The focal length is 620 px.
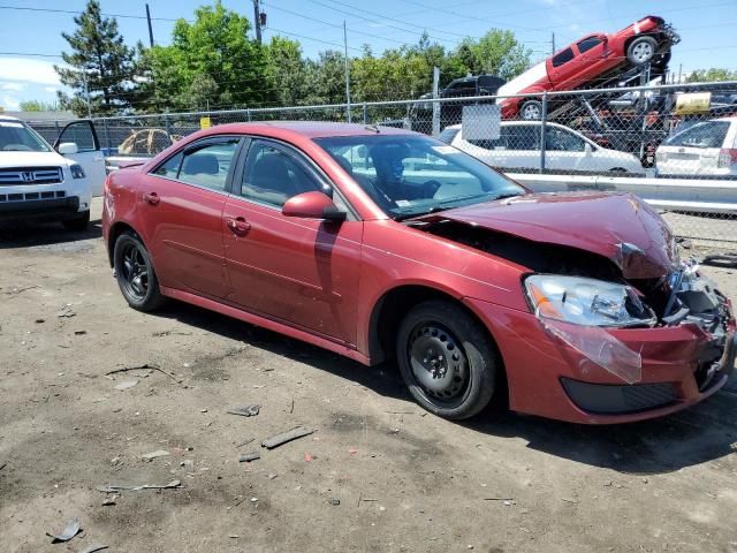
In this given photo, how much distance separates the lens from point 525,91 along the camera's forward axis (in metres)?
20.1

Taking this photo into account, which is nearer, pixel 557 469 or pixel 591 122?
pixel 557 469

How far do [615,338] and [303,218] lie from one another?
1884 mm

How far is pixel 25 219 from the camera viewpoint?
8703mm

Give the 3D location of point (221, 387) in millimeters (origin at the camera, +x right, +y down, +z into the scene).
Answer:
(-944, 715, 4016)

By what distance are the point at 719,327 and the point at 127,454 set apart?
3.13 m

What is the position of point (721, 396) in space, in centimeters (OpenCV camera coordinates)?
(214, 73, 378)

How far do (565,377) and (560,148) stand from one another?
363 inches

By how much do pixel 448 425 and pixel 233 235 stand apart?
6.35ft

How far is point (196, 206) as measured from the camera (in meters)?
4.56

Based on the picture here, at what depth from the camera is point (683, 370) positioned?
2.99m

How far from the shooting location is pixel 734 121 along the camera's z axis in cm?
1077

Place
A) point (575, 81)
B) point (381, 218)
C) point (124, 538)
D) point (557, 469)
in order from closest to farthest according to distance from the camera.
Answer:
point (124, 538)
point (557, 469)
point (381, 218)
point (575, 81)

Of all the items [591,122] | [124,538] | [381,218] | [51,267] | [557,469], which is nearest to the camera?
[124,538]

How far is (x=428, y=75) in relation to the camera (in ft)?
182

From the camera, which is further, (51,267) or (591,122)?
(591,122)

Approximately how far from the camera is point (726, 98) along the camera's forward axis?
16406mm

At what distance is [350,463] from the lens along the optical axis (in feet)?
10.2

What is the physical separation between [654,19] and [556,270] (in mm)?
17722

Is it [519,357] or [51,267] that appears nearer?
[519,357]

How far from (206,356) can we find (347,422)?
1.46 m

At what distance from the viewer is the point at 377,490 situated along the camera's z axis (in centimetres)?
287

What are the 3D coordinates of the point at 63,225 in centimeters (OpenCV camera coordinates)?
(-496, -83, 1016)
